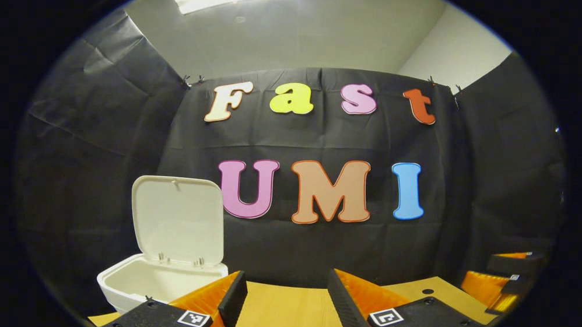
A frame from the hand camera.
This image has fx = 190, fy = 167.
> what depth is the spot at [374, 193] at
approx. 0.724m
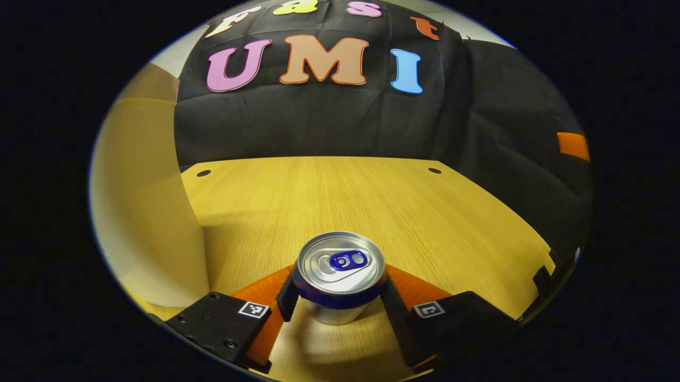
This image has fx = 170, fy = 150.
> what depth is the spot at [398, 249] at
approx. 0.222m
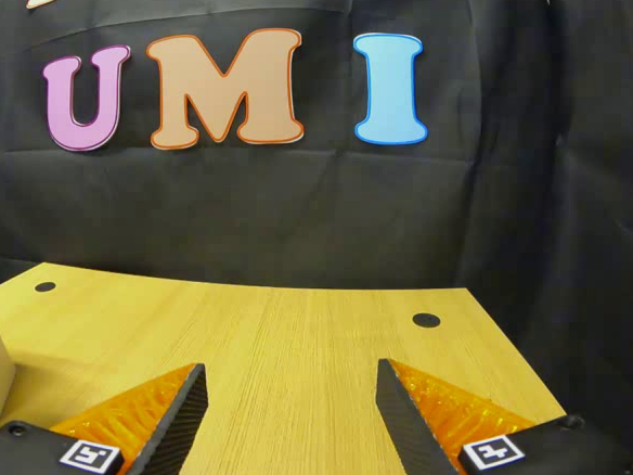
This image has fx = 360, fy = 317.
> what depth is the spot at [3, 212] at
approx. 0.711m
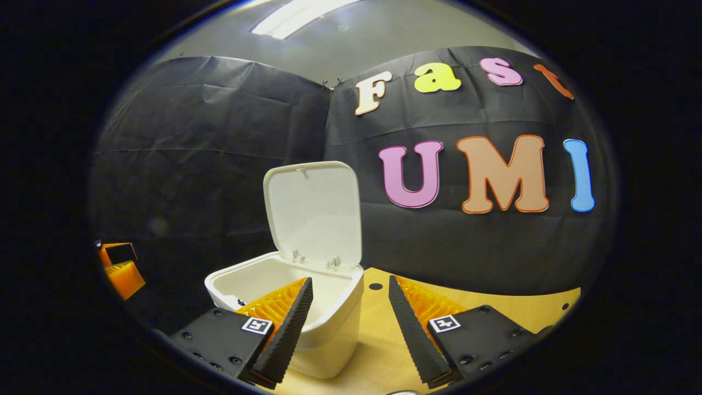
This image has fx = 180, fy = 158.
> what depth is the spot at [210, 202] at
approx. 0.885m
